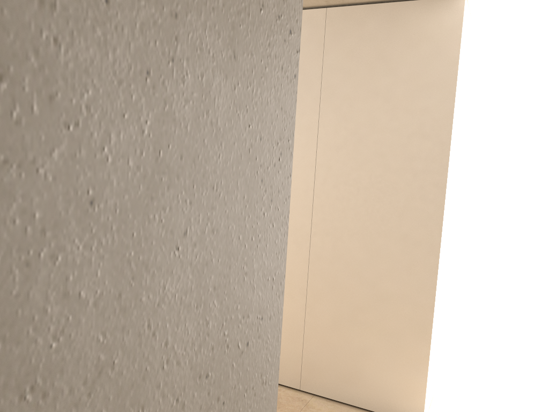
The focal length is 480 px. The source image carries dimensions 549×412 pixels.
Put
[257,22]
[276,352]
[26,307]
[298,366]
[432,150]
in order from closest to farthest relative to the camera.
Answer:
[26,307] → [257,22] → [276,352] → [432,150] → [298,366]

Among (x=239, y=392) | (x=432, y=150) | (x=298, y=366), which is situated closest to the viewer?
(x=239, y=392)

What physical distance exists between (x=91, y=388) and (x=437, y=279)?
8.89ft

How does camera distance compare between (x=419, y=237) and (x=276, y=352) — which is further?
(x=419, y=237)

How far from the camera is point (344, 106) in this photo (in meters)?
2.92

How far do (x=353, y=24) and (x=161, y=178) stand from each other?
281 centimetres

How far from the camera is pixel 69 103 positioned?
9.6 inches

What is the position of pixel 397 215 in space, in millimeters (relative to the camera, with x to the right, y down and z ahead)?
(727, 59, 2821)

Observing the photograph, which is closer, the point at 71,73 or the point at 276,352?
the point at 71,73

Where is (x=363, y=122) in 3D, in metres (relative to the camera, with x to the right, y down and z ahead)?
(0.54, -0.51, 2.87)

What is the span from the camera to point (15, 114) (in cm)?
22

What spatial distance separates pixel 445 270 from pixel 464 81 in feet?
3.99

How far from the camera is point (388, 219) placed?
9.34 feet

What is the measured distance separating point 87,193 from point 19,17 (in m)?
0.09

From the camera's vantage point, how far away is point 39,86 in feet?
0.75

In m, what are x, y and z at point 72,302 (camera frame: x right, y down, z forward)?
(-0.11, 0.05, 0.26)

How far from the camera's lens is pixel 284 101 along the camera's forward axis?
470mm

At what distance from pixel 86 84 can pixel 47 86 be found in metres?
0.02

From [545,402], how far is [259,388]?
354cm

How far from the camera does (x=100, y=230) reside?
0.27 metres

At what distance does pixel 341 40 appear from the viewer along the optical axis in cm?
290

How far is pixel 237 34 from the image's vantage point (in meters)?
0.38
